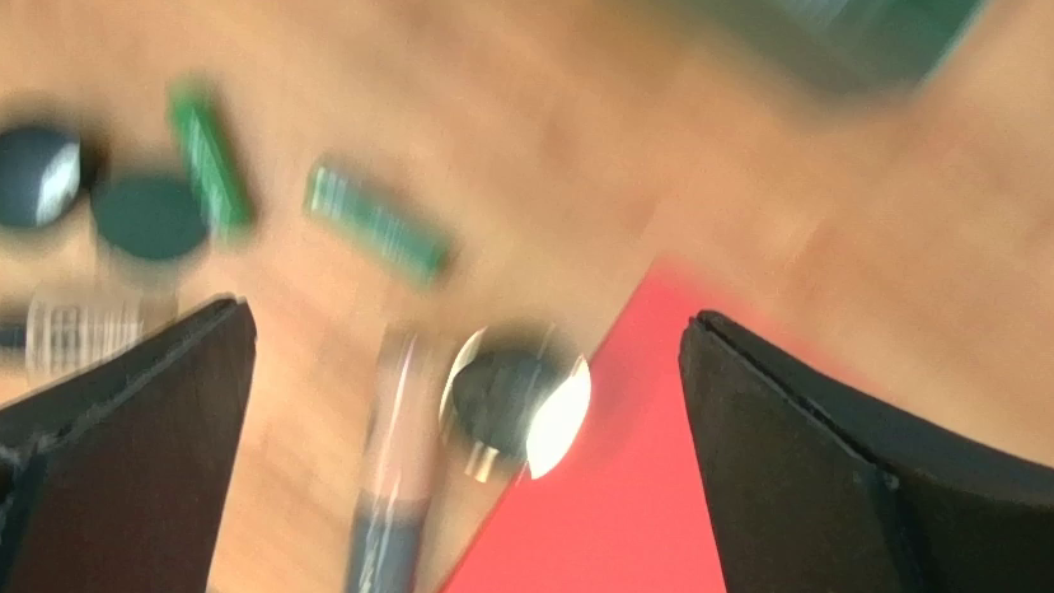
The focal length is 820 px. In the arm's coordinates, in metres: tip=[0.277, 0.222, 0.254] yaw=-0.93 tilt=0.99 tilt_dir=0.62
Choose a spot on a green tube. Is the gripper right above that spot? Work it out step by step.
Green tube: pixel (206, 150)
Going straight down, the gripper lands at: (459, 318)
Offset right in the image ≈ -0.115 m
Offset up in the image ≈ 0.076 m
Image right, in the arm's axes = (cos(yaw), sin(yaw)) = (cos(-0.93), sin(-0.93)) = (0.598, -0.802)
Image up, in the arm's axes = (-sin(yaw), cos(yaw)) = (0.802, 0.598)
Move = offset right * image right + offset up * image up = -0.115 * (0.598, -0.802) + 0.076 * (0.802, 0.598) = (-0.008, 0.138) m
Goal = tip + move = (0.277, 0.222) + (-0.008, 0.138) = (0.269, 0.360) m
Length of the move = sqrt((-0.008)^2 + 0.138^2) = 0.138 m
Lined up (within 0.02 m)? 0.138 >= 0.02, so no
